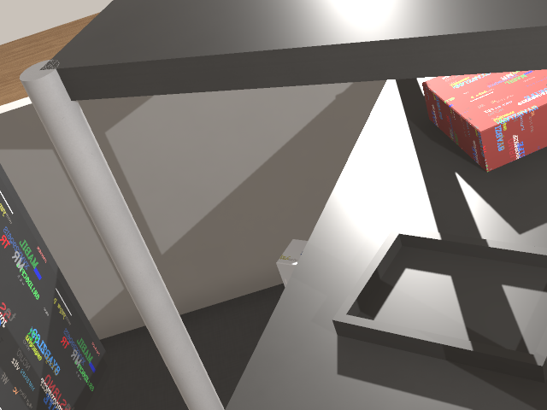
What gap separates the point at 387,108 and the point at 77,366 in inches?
15.59

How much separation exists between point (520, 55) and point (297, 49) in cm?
8.7

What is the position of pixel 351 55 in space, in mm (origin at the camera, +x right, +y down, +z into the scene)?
(31, -58, 334)

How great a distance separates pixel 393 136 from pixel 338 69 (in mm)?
428

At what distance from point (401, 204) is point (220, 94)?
0.320 m

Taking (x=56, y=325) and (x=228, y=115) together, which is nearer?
(x=56, y=325)

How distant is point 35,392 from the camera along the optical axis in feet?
2.590

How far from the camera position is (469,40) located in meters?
0.312

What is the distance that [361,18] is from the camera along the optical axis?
0.345 m

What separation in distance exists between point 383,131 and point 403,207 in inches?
4.67

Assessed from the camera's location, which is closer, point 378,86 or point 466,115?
point 466,115

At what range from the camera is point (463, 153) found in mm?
710

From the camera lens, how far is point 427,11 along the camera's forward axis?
0.333 metres

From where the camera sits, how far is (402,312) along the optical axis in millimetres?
578

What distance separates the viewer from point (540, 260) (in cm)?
57.2

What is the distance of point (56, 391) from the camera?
82.0cm

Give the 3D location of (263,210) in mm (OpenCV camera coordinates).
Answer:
(-12, 7, 1021)

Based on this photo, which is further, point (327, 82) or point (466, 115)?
point (466, 115)

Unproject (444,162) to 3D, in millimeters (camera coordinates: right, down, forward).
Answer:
(141, -35, 707)

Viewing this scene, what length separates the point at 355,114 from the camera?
3.164 ft

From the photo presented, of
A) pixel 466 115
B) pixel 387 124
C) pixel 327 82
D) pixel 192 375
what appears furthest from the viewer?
pixel 387 124

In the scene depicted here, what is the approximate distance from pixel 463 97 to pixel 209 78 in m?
0.386

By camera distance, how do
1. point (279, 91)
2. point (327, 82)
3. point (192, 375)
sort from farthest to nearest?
point (279, 91), point (192, 375), point (327, 82)
